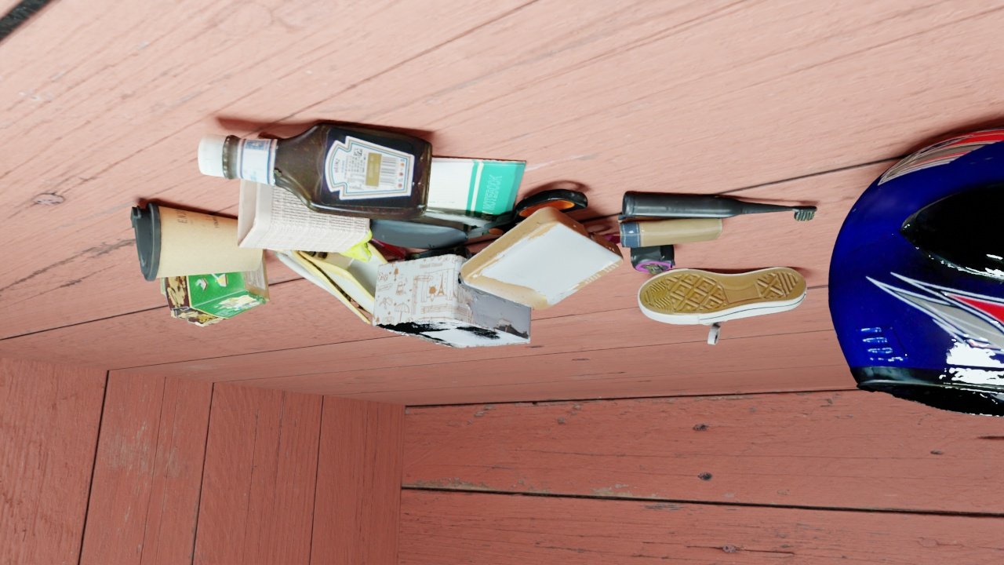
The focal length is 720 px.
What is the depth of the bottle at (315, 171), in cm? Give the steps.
Edge pixels: (197, 152), (430, 180)
Physical size across the line of sight ≈ 20.6 cm
Size in pixels = √((430 - 197)² + (180 - 152)²) = 235 px
Distance = focal length · physical size / size in pixels = 720 · 20.6 / 235 = 63.1 cm
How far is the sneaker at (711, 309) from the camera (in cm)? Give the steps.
Edge pixels: (637, 302), (803, 298)
Physical size across the line of sight ≈ 24.8 cm
Size in pixels = √((803 - 637)² + (302 - 298)²) = 166 px
Distance = focal length · physical size / size in pixels = 720 · 24.8 / 166 = 107.6 cm
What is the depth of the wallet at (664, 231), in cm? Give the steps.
Edge pixels: (619, 235), (722, 228)
Physical size across the line of sight ≈ 12.1 cm
Size in pixels = √((722 - 619)² + (235 - 228)²) = 103 px
Distance = focal length · physical size / size in pixels = 720 · 12.1 / 103 = 84.6 cm
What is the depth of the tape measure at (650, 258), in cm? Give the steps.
Edge pixels: (631, 262), (674, 258)
Physical size across the line of sight ≈ 5.7 cm
Size in pixels = √((674 - 631)² + (262 - 258)²) = 43 px
Distance = focal length · physical size / size in pixels = 720 · 5.7 / 43 = 95.4 cm
